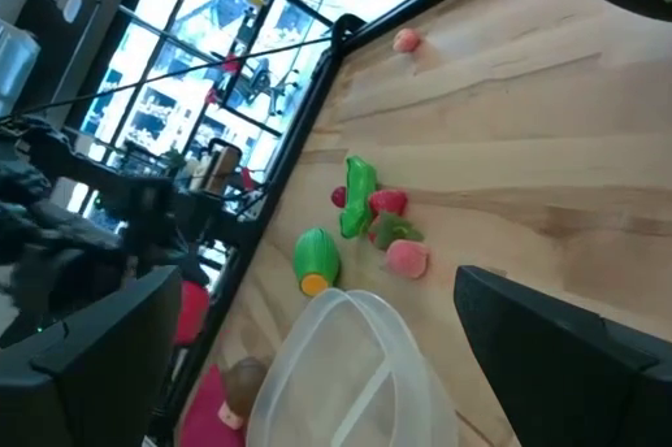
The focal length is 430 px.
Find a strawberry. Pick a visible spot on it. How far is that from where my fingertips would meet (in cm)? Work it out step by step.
Where the fingertips would meet: at (332, 282), depth ≈ 10.9 cm
Strawberry: at (386, 200), depth ≈ 37.6 cm
Forward = object depth - fingertip depth = 37.6 - 10.9 = 26.7 cm
Right of the fingertips ≈ 7.4 cm
Down from the fingertips ≈ -2.7 cm
Distance = √(forward² + right² + down²) = √(26.7² + 7.4² + (-2.7)²) = 27.8 cm
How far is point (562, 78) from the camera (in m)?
0.278
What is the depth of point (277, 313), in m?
0.541
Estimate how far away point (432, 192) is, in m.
0.356
